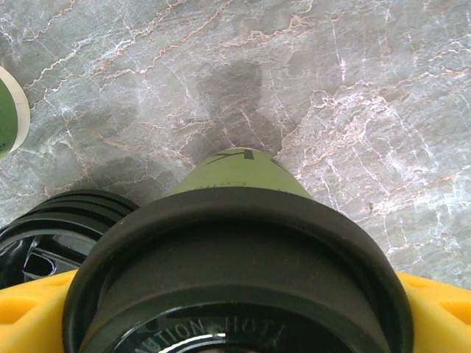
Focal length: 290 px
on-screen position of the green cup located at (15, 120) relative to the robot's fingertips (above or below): Above
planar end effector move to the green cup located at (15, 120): Left: 12.4cm / up: 3.0cm
